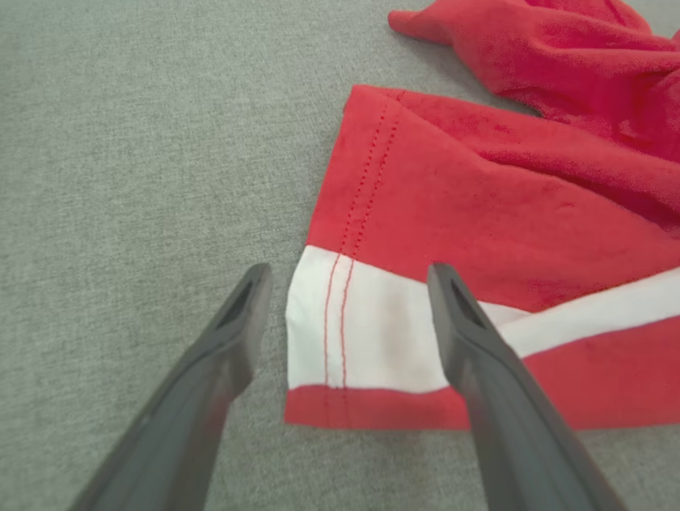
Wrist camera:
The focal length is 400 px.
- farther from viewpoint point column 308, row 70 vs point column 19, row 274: point column 308, row 70
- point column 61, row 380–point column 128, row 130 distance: 9.1 cm
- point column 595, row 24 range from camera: 14.2 cm
